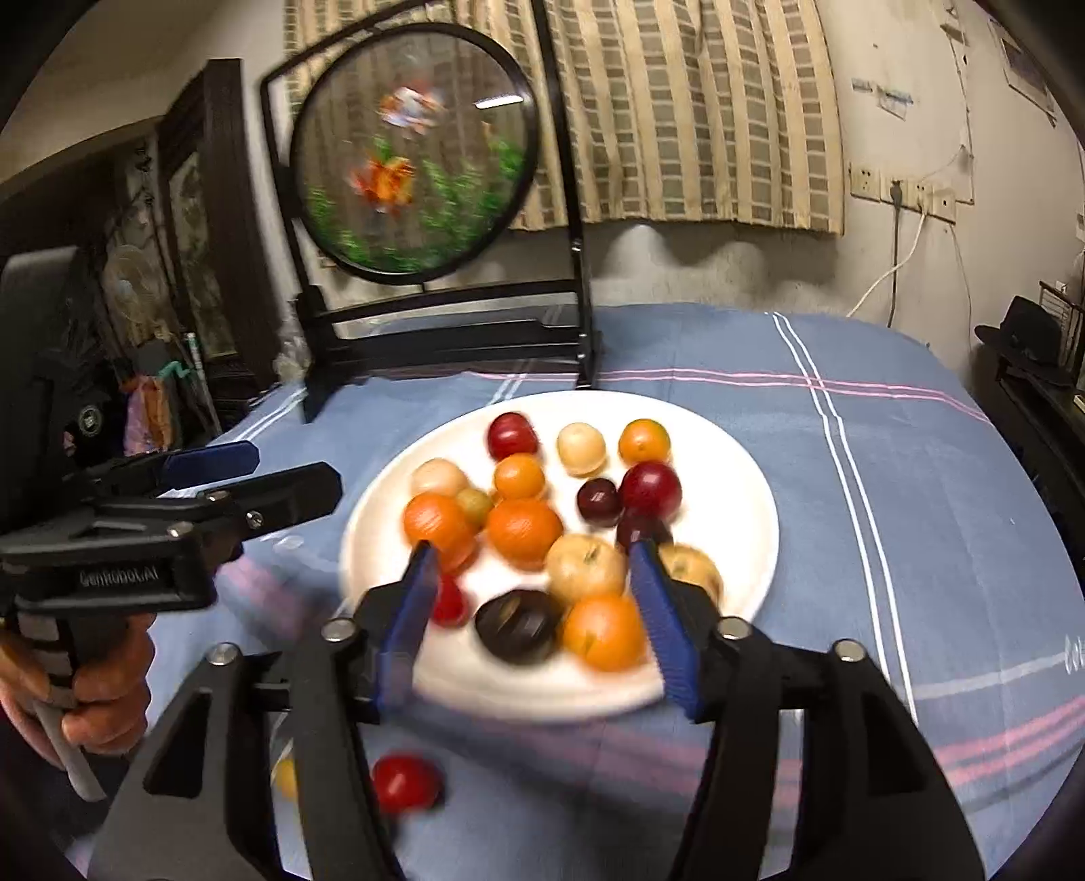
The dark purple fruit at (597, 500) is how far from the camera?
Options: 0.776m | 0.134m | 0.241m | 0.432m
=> 0.241m
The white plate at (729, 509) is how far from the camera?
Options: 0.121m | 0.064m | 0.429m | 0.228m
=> 0.228m
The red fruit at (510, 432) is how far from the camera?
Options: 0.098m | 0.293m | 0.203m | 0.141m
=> 0.293m
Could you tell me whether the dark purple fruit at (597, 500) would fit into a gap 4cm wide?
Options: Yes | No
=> Yes
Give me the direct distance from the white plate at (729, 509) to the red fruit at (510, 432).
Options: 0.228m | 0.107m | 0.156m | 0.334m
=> 0.156m
